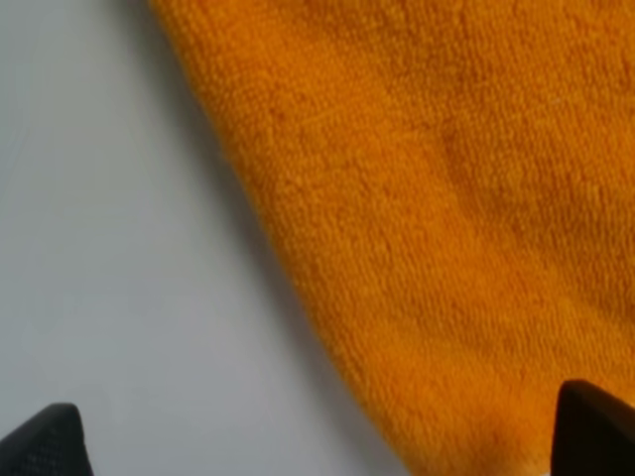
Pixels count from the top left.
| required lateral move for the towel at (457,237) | right |
